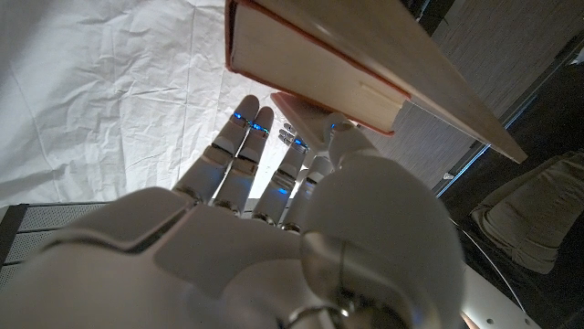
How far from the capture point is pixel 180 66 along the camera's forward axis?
69.3cm

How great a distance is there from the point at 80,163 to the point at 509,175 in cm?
245.2

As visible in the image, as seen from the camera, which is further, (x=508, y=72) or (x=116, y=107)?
(x=508, y=72)

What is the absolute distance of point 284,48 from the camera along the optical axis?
13.4 cm

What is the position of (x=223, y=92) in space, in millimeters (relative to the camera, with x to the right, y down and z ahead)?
(-260, -283, 809)

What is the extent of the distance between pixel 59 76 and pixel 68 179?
0.364 metres

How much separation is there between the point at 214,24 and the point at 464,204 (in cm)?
209.1

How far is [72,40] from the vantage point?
54.3cm

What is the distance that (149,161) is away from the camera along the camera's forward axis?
2.753ft

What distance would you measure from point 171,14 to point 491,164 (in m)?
2.125

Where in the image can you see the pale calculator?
(306, 115)

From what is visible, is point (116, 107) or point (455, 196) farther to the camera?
point (455, 196)

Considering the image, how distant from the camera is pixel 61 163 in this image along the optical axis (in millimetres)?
709

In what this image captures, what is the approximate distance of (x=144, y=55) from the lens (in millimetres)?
634

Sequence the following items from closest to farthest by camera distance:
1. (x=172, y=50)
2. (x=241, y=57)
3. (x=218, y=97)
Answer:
(x=241, y=57) → (x=172, y=50) → (x=218, y=97)

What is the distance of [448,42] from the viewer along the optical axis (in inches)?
66.33

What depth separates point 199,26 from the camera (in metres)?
0.656

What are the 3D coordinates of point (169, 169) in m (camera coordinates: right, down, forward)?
(-0.530, 0.000, 0.903)
